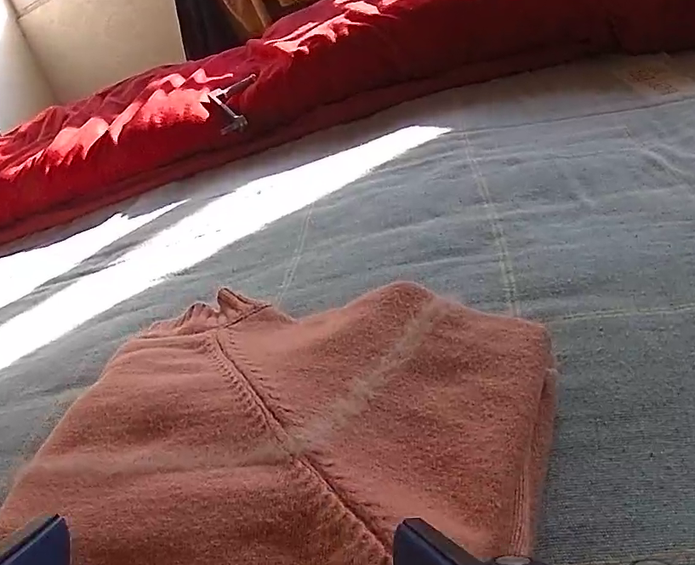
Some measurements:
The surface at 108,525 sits 218 millimeters from the camera.
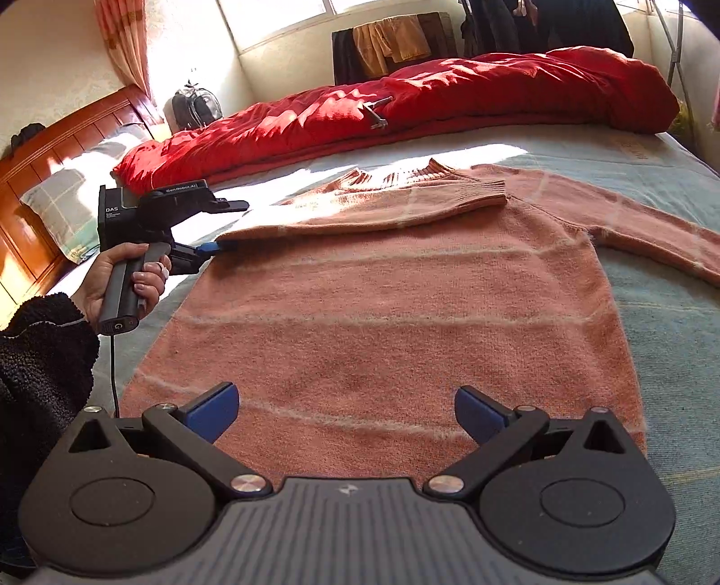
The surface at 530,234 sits 297 millimeters from the camera.
